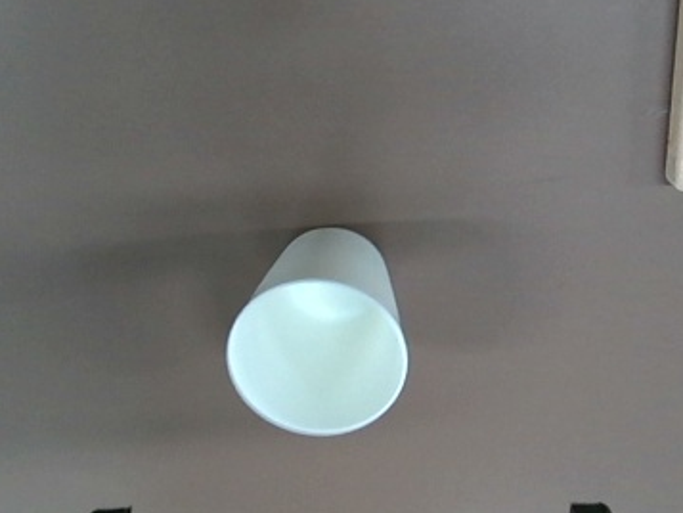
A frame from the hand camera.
estimated 3D distance, point (148, 337) to point (410, 301): 14 centimeters
point (358, 462) to point (96, 460) dist: 15 centimeters
depth reading for point (148, 337): 41 centimeters
point (308, 56) z-depth: 34 centimeters
point (410, 301) distance to camera: 39 centimeters
depth at point (372, 0): 33 centimeters
point (16, 443) → point (308, 56) length: 28 centimeters
